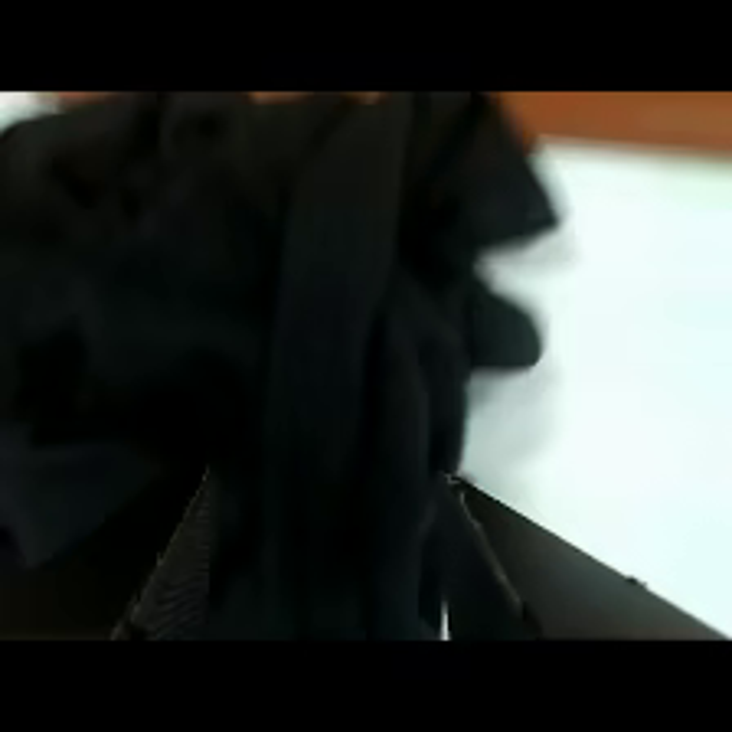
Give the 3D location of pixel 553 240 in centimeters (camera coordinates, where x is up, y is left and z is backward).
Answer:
(5.1, -7.8, -28.8)

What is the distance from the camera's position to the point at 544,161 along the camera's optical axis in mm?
296

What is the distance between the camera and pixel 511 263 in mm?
286

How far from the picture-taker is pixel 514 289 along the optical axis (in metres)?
0.282

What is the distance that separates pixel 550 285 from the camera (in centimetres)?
28.4

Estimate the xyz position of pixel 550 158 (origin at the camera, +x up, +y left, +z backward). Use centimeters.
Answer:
(8.3, -7.9, -29.6)

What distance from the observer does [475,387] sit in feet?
0.902

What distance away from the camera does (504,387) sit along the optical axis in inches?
10.83

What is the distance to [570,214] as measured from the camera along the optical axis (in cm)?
29.1

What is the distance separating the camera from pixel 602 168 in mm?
296

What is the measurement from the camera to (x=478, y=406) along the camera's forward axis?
0.273 meters
